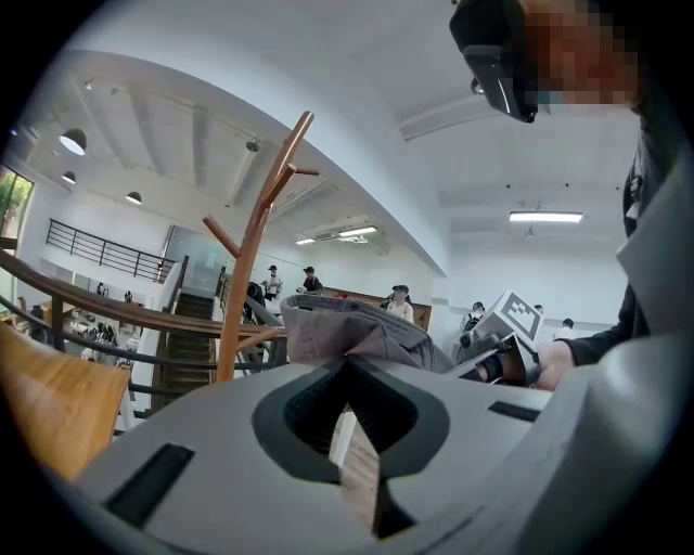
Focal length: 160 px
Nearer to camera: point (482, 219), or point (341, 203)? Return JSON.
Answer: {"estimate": "point (482, 219)"}
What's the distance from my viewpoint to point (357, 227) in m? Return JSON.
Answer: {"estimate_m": 4.26}
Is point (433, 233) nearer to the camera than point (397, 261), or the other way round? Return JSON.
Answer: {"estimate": "point (433, 233)"}
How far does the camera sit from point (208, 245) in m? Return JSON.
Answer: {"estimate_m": 5.07}
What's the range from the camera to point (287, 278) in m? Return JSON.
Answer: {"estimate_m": 5.83}
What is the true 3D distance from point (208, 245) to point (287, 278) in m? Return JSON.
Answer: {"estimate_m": 3.41}
